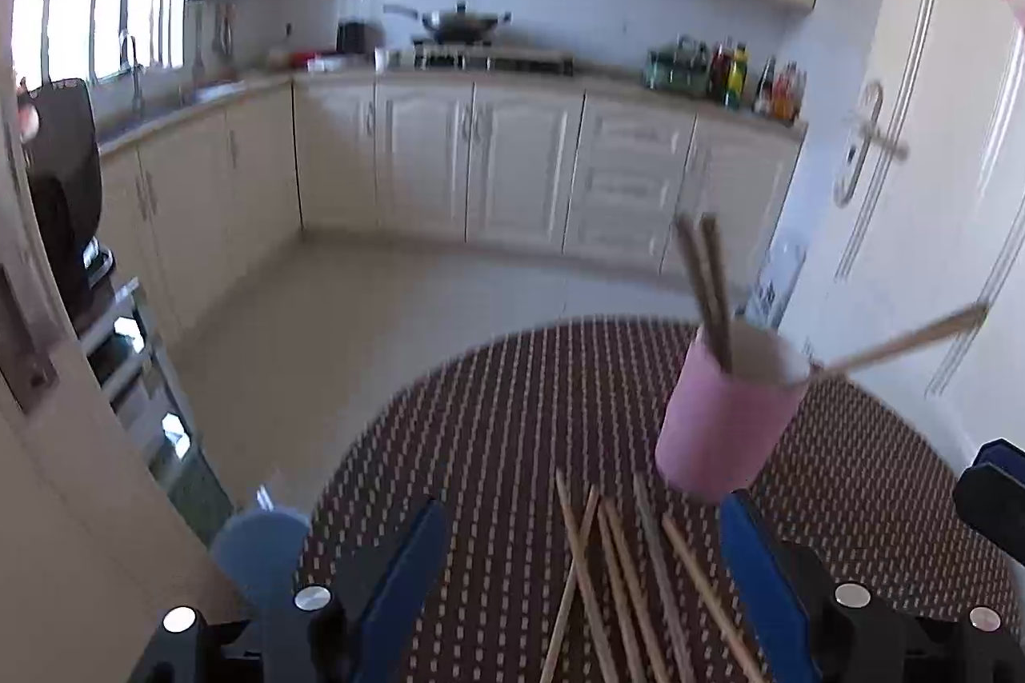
**Question:** Would a depth camera at this viewpoint give the pink cup a greater depth reading than the bottle at pixel 737,76?
**Answer:** no

**Question:** Because of the bottle at pixel 737,76, which side of the frame is the risky lane, left or right?
**Answer:** right

**Question:** If depth is the z coordinate along the optical axis, pointing away from the lens, is the depth of the pink cup higher than that of the bottle at pixel 737,76?
**Answer:** no

